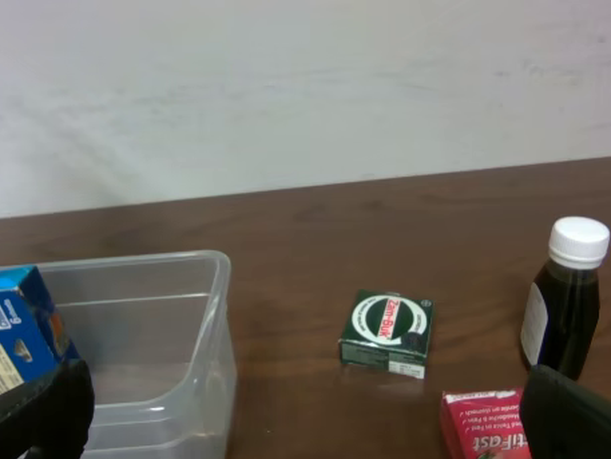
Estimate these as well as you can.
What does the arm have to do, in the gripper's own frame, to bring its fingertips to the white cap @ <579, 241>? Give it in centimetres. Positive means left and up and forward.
-16, -3, 15
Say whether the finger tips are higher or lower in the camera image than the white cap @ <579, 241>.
lower
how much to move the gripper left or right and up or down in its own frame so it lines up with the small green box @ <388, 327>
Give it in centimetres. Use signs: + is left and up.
-6, -12
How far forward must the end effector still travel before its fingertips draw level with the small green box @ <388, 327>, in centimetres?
19
